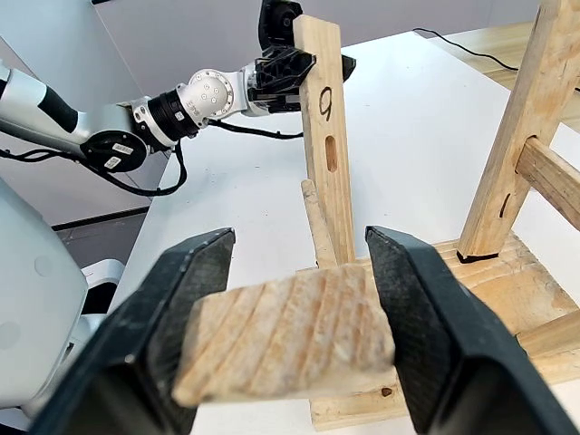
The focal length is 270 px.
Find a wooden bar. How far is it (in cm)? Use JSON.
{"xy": [546, 81], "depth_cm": 16.7}
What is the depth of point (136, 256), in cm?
41.0
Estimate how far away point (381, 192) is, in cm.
40.6
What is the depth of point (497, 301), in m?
0.261
